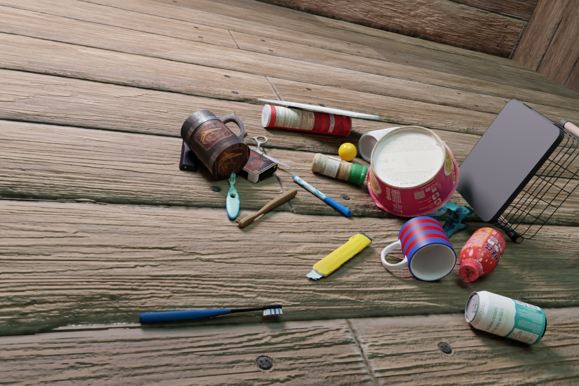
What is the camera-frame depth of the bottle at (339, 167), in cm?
100.6
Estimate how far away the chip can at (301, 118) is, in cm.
118.2
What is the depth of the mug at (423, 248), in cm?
79.4
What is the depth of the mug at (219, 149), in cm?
89.7
